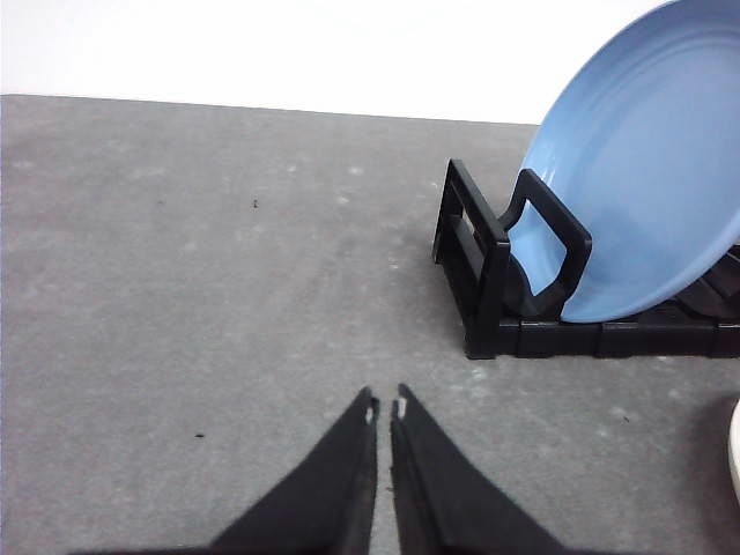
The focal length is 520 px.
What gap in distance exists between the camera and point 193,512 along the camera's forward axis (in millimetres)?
218

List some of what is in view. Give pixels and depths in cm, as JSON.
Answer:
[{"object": "blue plate", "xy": [648, 174], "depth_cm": 32.2}]

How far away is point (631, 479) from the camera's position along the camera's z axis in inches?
9.97

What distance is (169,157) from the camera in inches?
20.76

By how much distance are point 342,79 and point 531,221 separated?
40.4 cm

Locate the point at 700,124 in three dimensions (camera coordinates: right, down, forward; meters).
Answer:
(0.176, -0.085, 0.295)

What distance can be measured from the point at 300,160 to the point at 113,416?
0.36 m

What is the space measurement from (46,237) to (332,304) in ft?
0.72

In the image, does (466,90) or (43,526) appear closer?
(43,526)

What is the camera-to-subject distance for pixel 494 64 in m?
0.69

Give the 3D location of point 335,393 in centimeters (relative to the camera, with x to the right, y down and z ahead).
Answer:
(-2.6, 6.3, 28.1)

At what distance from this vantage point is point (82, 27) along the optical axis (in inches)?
24.46

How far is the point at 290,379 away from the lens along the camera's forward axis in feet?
0.94

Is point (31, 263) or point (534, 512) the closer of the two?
point (534, 512)

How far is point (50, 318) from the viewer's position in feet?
1.02

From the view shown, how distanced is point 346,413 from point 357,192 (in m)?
0.41

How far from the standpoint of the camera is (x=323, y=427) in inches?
10.30

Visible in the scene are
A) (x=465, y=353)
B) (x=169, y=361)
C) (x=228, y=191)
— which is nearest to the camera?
(x=169, y=361)
